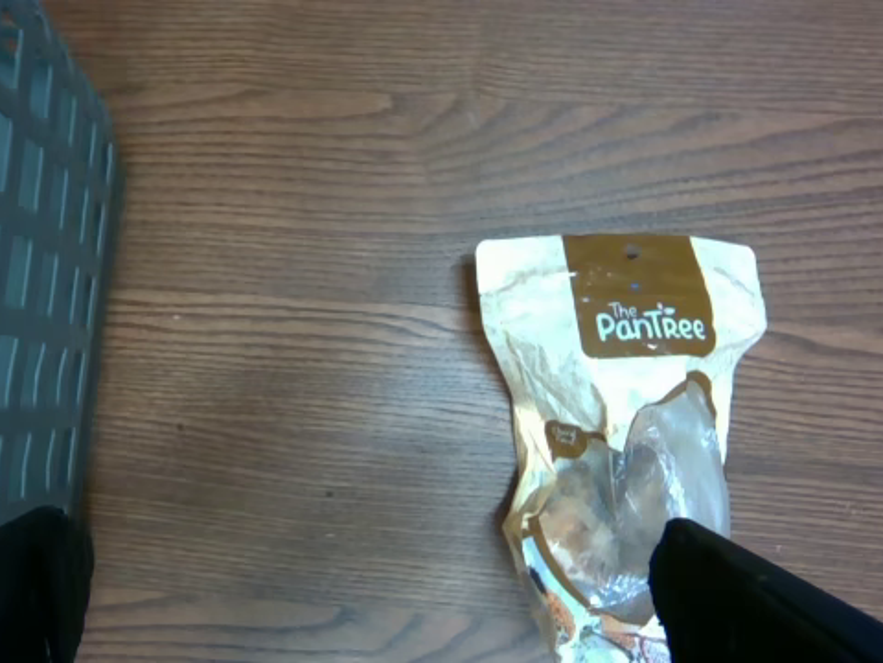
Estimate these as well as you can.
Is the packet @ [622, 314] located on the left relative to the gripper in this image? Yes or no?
no
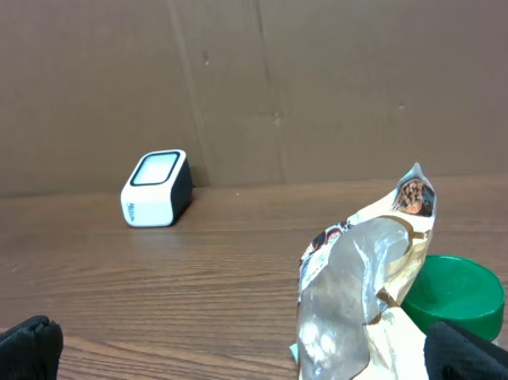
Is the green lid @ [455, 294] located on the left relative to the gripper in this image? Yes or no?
no
